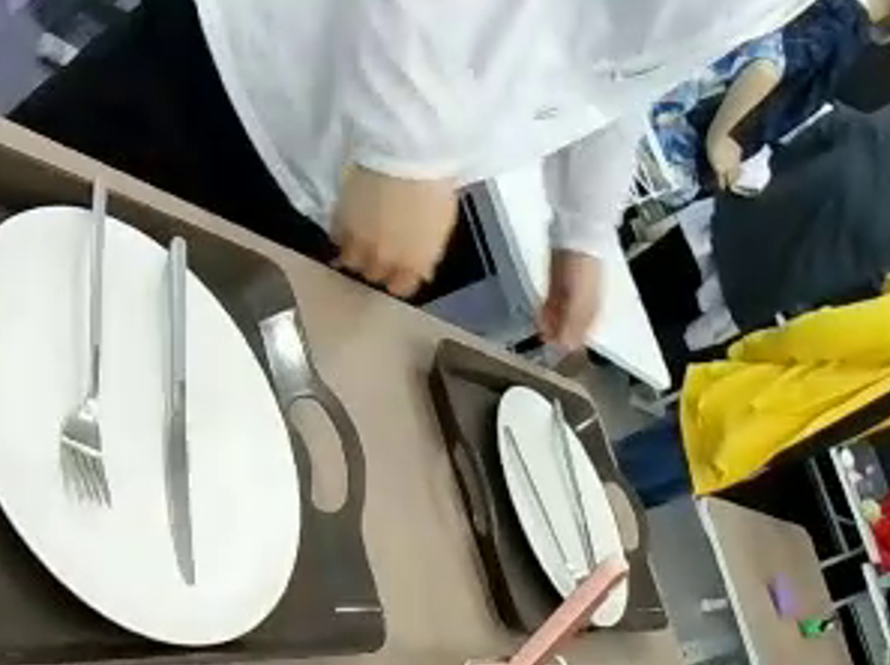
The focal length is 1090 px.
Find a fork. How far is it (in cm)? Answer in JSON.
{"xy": [82, 444], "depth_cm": 52.9}
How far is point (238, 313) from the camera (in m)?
0.729
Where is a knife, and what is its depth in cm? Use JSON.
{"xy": [175, 265], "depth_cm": 64.3}
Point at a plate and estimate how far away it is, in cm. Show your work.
Position in the image: (22, 289)
Endpoints: (20, 216), (232, 640)
Apparent span = sqrt((232 - 20)^2 + (640 - 216)^2) = 474 px
Actual span: about 25.1 cm
Distance from the camera = focal length * actual span / apparent span = 1090 * 25.1 / 474 = 57.7 cm
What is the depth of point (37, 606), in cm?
48.1
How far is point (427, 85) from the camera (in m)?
0.706
